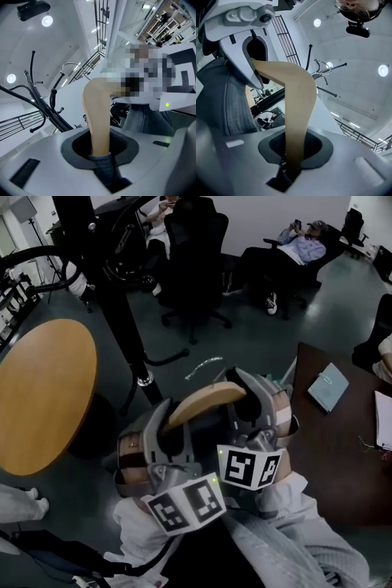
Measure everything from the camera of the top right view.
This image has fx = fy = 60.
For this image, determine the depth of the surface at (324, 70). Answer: 0.385 m
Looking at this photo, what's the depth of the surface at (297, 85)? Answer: 0.085 m
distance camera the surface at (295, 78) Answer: 0.089 m
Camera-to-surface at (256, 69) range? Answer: 0.079 m
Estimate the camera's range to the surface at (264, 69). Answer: 0.081 m
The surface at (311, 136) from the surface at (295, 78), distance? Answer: 0.087 m
